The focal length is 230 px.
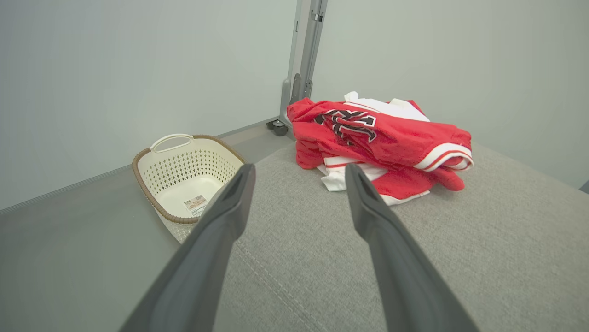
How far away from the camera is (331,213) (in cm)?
24.9

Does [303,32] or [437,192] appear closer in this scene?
[437,192]

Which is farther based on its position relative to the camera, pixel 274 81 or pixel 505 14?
pixel 274 81

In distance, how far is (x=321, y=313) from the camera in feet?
0.607

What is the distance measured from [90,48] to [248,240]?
553mm

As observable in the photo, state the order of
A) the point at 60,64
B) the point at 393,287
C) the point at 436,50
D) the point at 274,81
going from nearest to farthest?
the point at 393,287 → the point at 60,64 → the point at 436,50 → the point at 274,81

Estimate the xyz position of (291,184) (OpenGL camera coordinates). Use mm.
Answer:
(-3, -32, -281)

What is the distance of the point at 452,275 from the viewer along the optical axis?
0.203 meters

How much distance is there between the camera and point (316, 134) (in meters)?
0.281

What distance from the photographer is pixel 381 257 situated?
6.9 cm

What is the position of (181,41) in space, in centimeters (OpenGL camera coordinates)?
(-29.6, 30.8, -58.3)

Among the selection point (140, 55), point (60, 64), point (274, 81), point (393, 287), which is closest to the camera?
point (393, 287)

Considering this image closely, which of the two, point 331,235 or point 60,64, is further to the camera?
point 60,64

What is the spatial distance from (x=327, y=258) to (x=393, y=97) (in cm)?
75.3

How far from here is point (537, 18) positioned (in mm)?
505

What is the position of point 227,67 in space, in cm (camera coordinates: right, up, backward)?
(-21.3, 29.0, -71.5)

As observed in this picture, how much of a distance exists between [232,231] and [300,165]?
0.229 m

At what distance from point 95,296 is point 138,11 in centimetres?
60.3

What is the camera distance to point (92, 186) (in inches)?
24.69

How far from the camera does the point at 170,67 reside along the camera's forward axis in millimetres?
596

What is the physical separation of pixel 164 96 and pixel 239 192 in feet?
2.170

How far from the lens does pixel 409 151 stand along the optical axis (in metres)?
0.235

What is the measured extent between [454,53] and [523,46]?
156 mm
